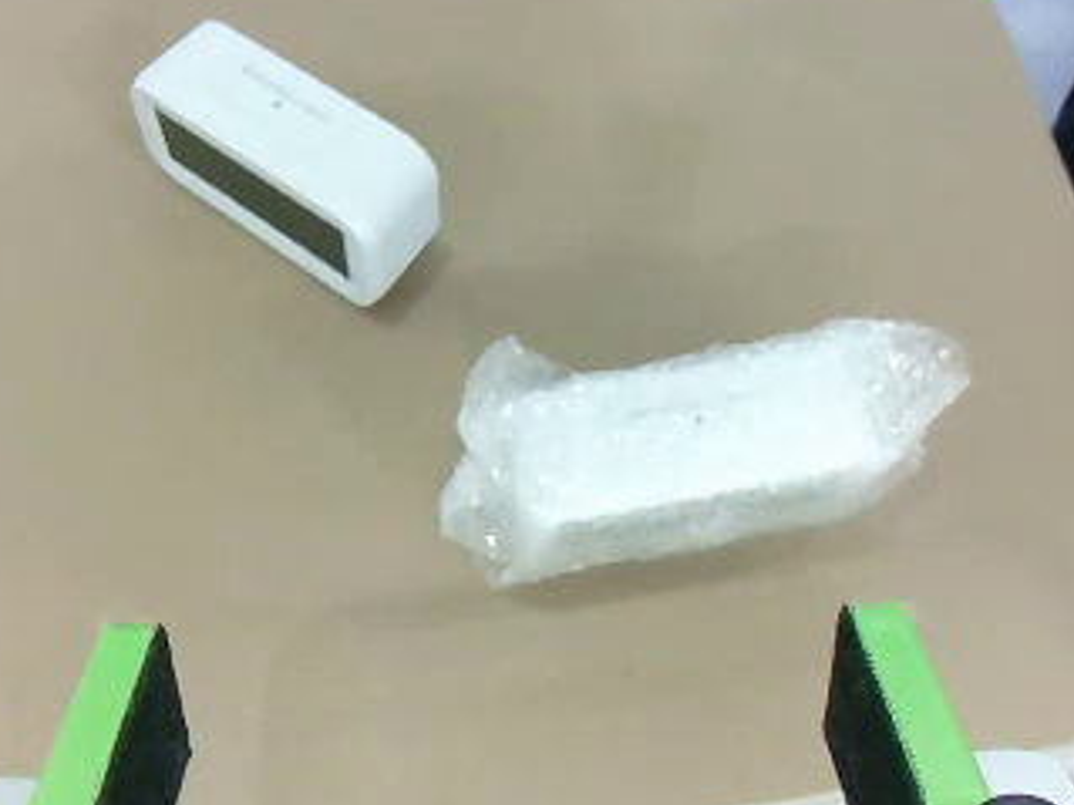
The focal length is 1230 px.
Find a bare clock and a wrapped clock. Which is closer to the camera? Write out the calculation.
Bare clock: pixel (284, 159), depth ~ 48.2 cm
Wrapped clock: pixel (705, 449), depth ~ 41.8 cm
Comparison: 41.8 < 48.2
Closer to the camera: wrapped clock
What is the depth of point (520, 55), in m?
0.596
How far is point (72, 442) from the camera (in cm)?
50.2
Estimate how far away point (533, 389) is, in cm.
44.6
